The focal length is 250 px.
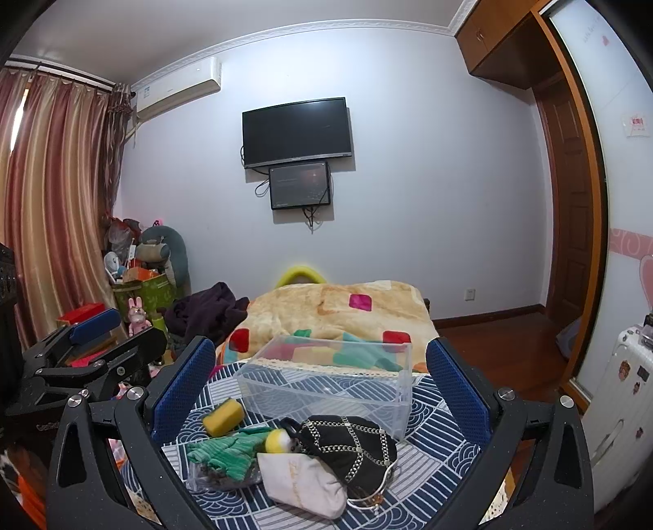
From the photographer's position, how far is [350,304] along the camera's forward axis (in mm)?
892

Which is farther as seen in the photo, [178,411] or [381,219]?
[381,219]

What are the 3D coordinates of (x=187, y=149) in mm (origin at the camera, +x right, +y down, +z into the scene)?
(-1016, -935, 1593)

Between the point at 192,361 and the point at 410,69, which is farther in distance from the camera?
the point at 410,69

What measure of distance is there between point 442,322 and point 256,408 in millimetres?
1732

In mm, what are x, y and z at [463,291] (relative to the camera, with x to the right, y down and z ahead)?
(1082, 152, 1663)

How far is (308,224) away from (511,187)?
1.600 meters

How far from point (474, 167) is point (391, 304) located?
134.0 centimetres

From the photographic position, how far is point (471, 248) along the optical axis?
5.203 ft

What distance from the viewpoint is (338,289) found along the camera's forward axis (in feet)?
3.199

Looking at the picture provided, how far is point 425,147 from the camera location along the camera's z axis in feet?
4.789

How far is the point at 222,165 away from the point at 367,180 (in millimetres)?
1017

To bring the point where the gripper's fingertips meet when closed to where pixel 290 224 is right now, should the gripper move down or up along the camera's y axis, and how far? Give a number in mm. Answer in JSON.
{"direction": "up", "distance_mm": 347}

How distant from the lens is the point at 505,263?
1580mm

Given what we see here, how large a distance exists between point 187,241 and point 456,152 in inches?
82.57

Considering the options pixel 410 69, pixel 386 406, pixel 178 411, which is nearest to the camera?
pixel 178 411

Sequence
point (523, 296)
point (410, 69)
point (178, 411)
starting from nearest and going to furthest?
point (178, 411), point (410, 69), point (523, 296)

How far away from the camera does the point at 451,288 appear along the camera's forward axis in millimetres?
1667

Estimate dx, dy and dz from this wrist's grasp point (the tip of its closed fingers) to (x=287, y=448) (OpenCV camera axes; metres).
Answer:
(-0.038, 0.172, 0.112)

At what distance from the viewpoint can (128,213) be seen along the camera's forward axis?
1.734 meters

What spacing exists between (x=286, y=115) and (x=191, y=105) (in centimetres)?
87.1

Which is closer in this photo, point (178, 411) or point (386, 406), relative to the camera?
point (178, 411)

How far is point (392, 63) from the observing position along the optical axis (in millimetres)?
1323

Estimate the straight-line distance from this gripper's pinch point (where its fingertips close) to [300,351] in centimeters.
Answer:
36.9

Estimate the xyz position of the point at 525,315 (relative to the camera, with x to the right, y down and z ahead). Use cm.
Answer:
(182.4, 39.3, 165.6)

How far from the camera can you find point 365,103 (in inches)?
56.21

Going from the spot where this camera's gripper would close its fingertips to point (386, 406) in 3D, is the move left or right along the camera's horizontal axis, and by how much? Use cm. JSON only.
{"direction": "right", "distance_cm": 7.9}
